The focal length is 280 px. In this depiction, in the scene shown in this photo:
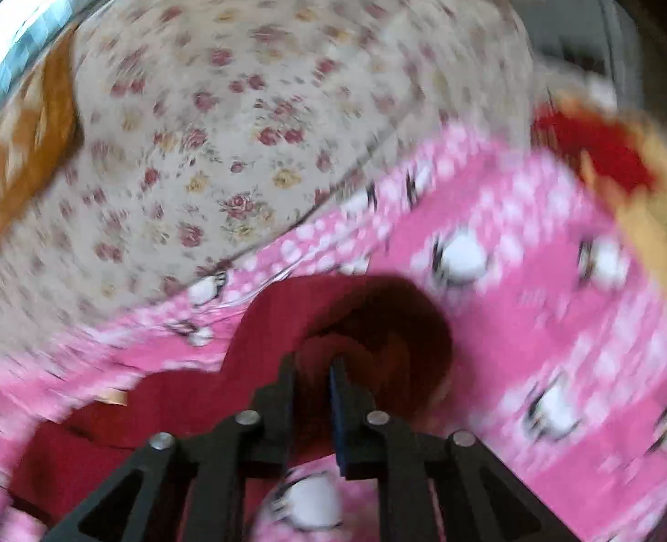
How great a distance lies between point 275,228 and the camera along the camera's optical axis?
27.2cm

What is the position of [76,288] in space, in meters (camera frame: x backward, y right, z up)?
(-0.266, -0.352, -0.017)

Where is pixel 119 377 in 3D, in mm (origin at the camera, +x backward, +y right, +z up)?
(-262, -271, -132)

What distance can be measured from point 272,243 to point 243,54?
23.6 cm

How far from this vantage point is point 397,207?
0.26 metres

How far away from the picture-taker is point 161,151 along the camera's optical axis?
27.4 centimetres

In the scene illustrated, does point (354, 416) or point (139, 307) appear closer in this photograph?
point (354, 416)

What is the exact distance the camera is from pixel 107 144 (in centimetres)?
24.4

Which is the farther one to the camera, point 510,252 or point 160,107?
point 160,107

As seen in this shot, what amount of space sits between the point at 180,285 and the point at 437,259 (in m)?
0.26

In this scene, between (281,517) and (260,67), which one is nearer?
(281,517)

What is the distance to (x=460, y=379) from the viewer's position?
164 mm

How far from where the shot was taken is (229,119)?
27.5cm

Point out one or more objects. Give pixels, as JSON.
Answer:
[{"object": "red garment", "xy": [276, 326]}, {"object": "blanket", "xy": [551, 326]}]

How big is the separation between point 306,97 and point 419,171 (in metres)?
0.15

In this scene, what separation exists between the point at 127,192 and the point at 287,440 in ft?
1.17

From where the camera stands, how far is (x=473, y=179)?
230 mm

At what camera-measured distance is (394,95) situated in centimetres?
26.6
